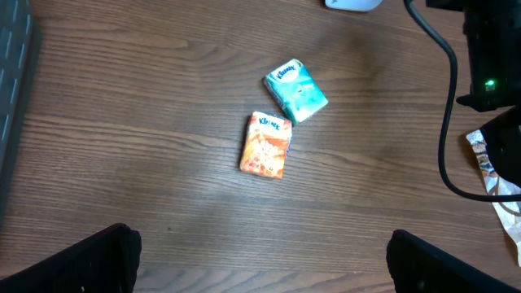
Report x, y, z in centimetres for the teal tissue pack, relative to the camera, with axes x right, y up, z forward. (3.6, 8.0, 33.8)
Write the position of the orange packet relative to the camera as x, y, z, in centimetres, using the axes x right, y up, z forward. (0.9, 1.2, 31.9)
